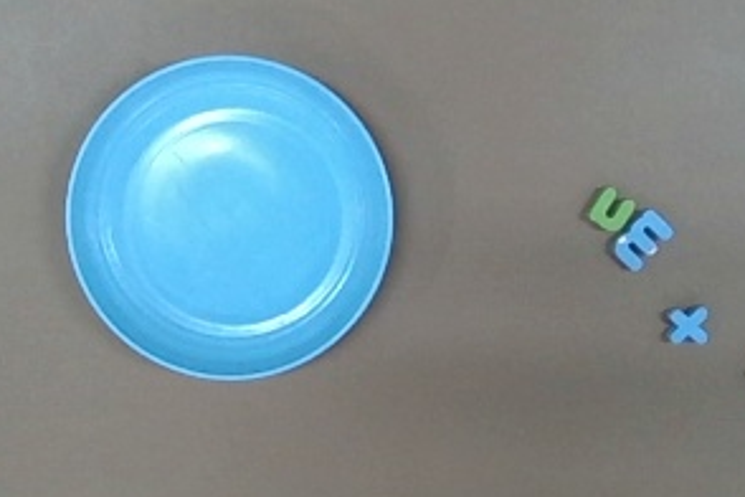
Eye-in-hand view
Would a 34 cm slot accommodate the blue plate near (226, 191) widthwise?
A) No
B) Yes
B)
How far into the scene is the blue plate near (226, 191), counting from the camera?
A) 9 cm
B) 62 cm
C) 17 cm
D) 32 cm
B)
